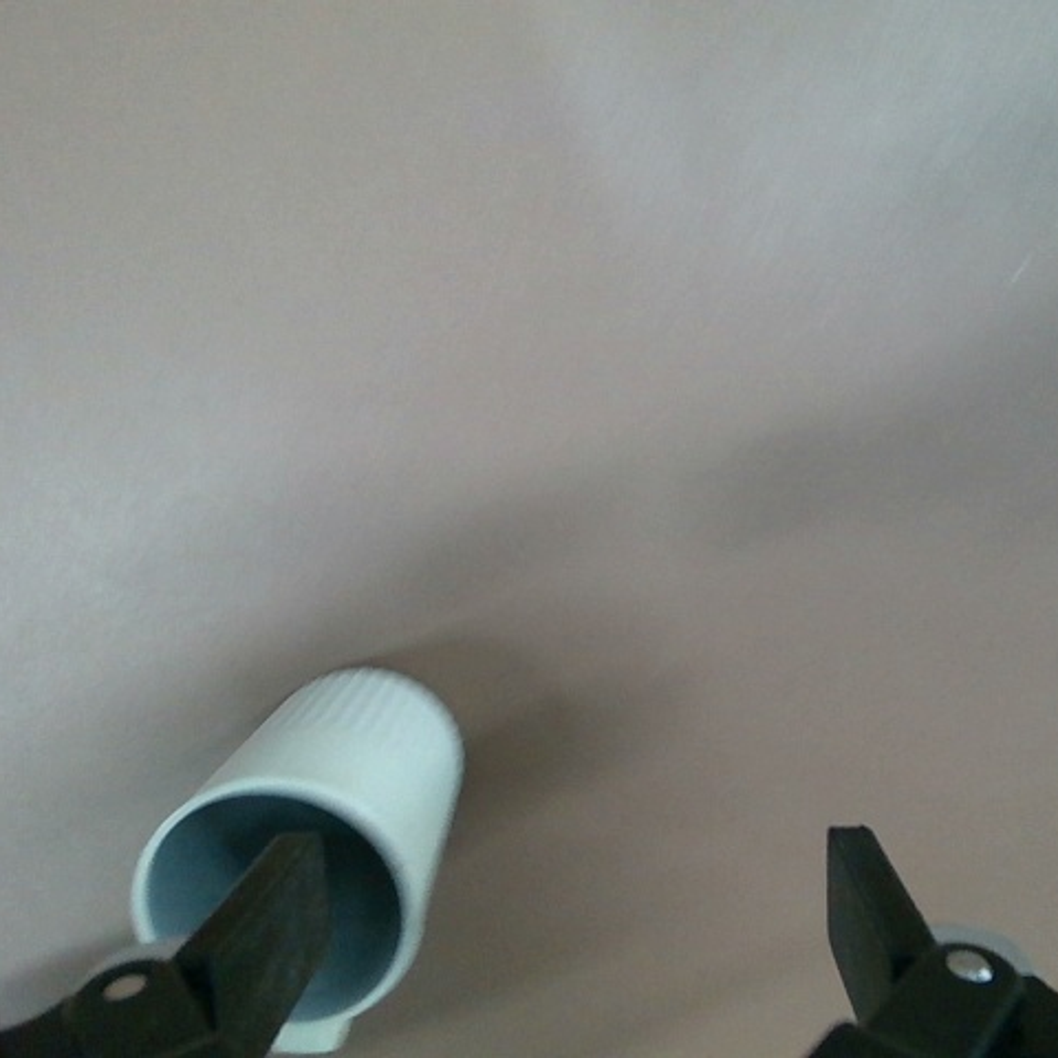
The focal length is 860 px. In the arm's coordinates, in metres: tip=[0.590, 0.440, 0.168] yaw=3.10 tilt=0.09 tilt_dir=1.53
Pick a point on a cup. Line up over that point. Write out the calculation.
Cup: at (369, 761)
Spot straight below the gripper: (605, 596)
Offset right in the picture ≈ -0.072 m
Offset up in the picture ≈ -0.030 m
Picture right, in the arm's axes = (cos(yaw), sin(yaw)) = (cos(3.10), sin(3.10)) = (-0.999, 0.042)
Picture up, in the arm's axes = (-sin(yaw), cos(yaw)) = (-0.042, -0.999)
Move = offset right × picture right + offset up × picture up = -0.072 × (-0.999, 0.042) + (-0.030) × (-0.042, -0.999) = (0.073, 0.027) m
Target = tip + move = (0.590, 0.440) + (0.073, 0.027) = (0.663, 0.467) m
Length of the move = √(0.073² + 0.027²) = 0.078 m
Already lined up (within 0.02 m)? 0.078 ≥ 0.02, so no
